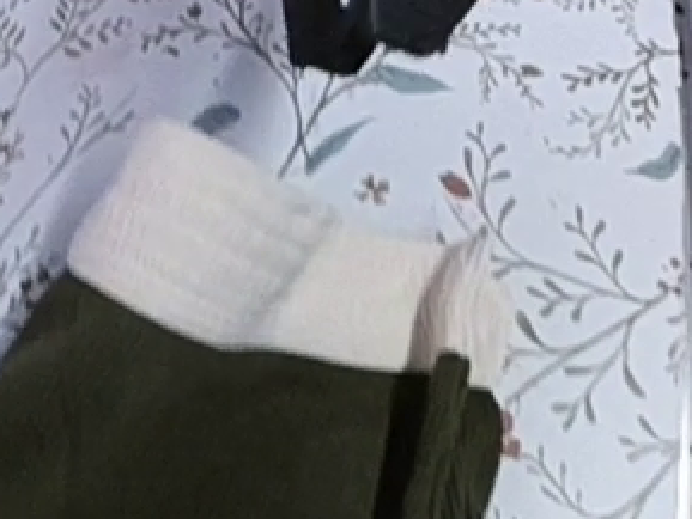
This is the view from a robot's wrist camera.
Estimate depth: the point at column 209, row 190. A rough figure will do. Tell me briefly.
=> 22 centimeters, roughly.
Estimate depth: the point at column 46, row 359. A rough figure will do. Tell me briefly.
=> 19 centimeters, roughly.
Estimate depth: the point at column 640, row 469. A rough figure will do. Tell me briefly.
=> 21 centimeters, roughly.
Estimate depth: the point at column 75, row 489. A rough figure will do. Tell me briefly.
=> 18 centimeters, roughly.
Estimate depth: the point at column 432, row 192. A rough figure will do. Tell me briefly.
=> 25 centimeters, roughly.
Estimate depth: the point at column 647, row 486. A rough figure will do. Tell me briefly.
=> 21 centimeters, roughly.
does the point at column 15, row 118 exceed 40 centimeters in distance from the camera
Yes or no?
=> No.
